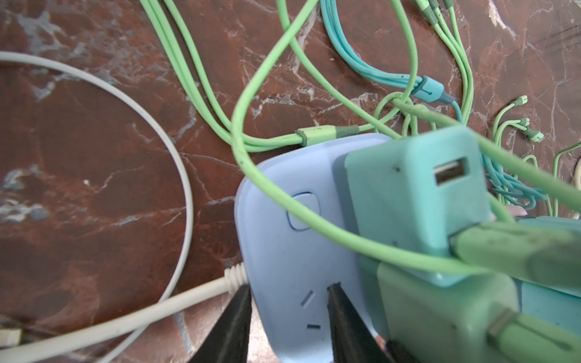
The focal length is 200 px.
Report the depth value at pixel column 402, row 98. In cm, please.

15.1 cm from the camera.

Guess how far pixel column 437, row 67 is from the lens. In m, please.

Close to 0.189 m.

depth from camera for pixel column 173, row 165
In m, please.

Roughly 0.102 m.

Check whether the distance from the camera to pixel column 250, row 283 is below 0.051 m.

No.

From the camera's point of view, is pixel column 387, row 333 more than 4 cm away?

Yes.

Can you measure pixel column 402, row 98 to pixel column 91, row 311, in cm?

About 21.2 cm apart.

